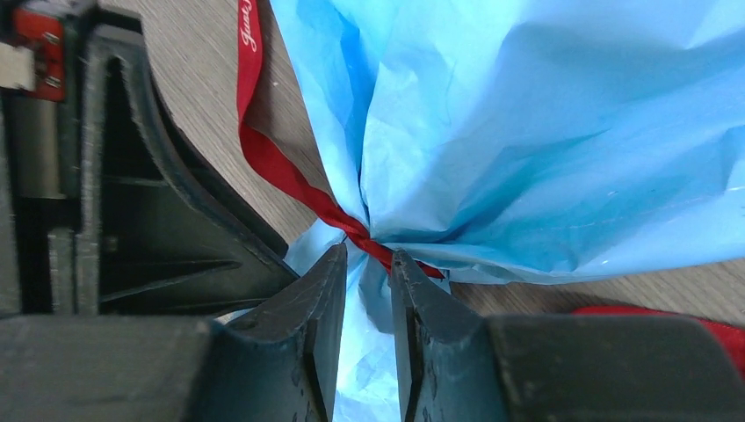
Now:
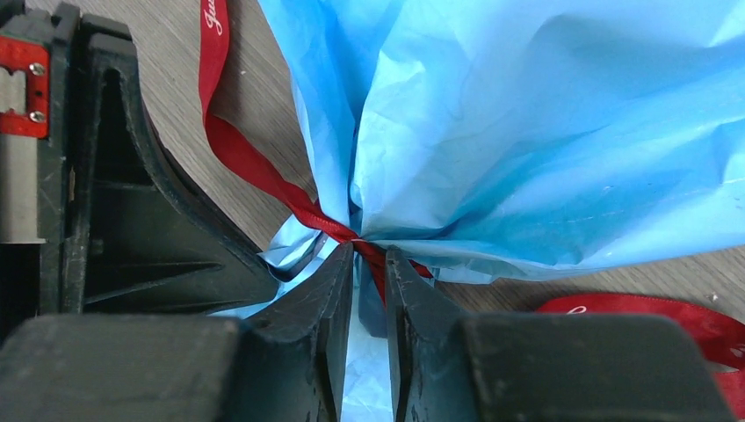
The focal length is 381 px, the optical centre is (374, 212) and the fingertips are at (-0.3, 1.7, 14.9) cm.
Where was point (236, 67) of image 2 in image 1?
[269, 78]
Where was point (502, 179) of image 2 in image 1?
[502, 183]
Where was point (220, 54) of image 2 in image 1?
[254, 67]
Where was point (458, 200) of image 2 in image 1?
[456, 203]
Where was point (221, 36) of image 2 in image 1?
[256, 52]
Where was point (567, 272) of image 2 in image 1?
[565, 279]
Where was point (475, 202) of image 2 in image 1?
[479, 206]
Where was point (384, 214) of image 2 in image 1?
[390, 216]
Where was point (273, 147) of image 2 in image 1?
[302, 153]
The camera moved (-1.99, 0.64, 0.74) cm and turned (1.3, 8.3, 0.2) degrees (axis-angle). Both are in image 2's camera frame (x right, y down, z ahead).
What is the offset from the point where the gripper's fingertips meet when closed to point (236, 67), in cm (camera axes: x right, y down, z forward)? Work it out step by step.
Match in image 1: (269, 78)
Lens distortion: small
Without the rotation = (269, 78) rotated by (-1.3, -8.3, -0.2) degrees = (207, 81)
Shift in x = 207 − 236 = -29 px
Pixels from centre = 207 − 374 = -167 px
Depth = (focal length × move right − pixels from centre × move ahead) ÷ shift = (381 × (-1.99) − (-167) × 0.74) ÷ (-29) = (-758.19 − (-123.58)) ÷ (-29) = -634.61 ÷ (-29) = 21.9 cm
Right of the camera = (x − centre x) × depth ÷ focal length = (236 − 374) × 21.9 ÷ 381 = -7.9 cm
Down from the camera = (y − centre y) × depth ÷ focal length = (67 − 212) × 21.9 ÷ 381 = -8.3 cm
Offset = (right, down, depth) − fingertips = (-7.9, -8.3, 21.9) − (-0.3, 1.7, 14.9) = (-7.6, -10.0, 7.0) cm
Would closing now pinch that exact spot? no
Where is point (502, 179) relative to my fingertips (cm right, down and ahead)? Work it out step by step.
Match in image 1: (502, 183)
Lens distortion: small
Without the rotation = (502, 183) rotated by (-1.3, -8.3, -0.2) degrees = (443, 192)
Shift in x = 443 − 502 = -59 px
Pixels from centre = 443 − 374 = 69 px
Depth = (focal length × move right − pixels from centre × move ahead) ÷ shift = (381 × (-1.99) − 69 × 0.74) ÷ (-59) = (-758.19 − 51.06) ÷ (-59) = -809.25 ÷ (-59) = 13.7 cm
Right of the camera = (x − centre x) × depth ÷ focal length = (502 − 374) × 13.7 ÷ 381 = 4.6 cm
Down from the camera = (y − centre y) × depth ÷ focal length = (179 − 212) × 13.7 ÷ 381 = -1.2 cm
Offset = (right, down, depth) − fingertips = (4.6, -1.2, 13.7) − (-0.3, 1.7, 14.9) = (4.9, -2.9, -1.2) cm
Would closing now pinch that exact spot? no
